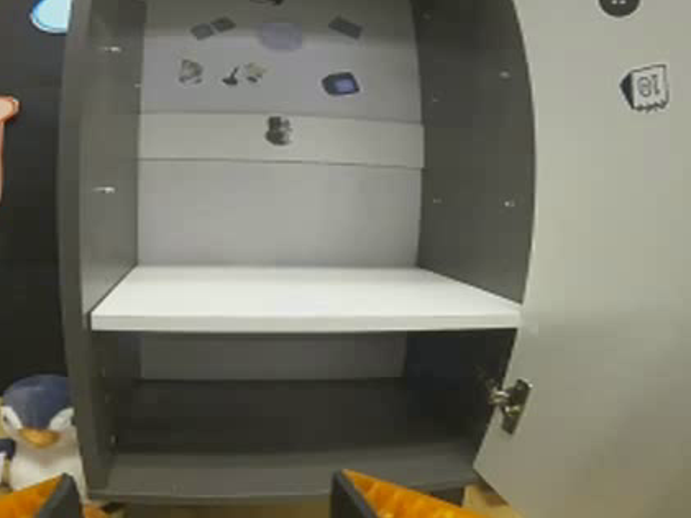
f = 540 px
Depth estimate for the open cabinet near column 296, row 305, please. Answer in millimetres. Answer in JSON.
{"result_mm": 446}
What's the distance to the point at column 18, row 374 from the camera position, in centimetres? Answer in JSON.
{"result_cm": 80.9}
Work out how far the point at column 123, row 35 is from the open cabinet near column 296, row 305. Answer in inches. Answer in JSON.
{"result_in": 14.4}
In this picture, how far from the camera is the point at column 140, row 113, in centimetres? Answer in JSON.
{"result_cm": 62.0}
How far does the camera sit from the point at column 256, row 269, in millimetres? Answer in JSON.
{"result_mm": 655}
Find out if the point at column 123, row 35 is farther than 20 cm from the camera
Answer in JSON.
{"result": true}
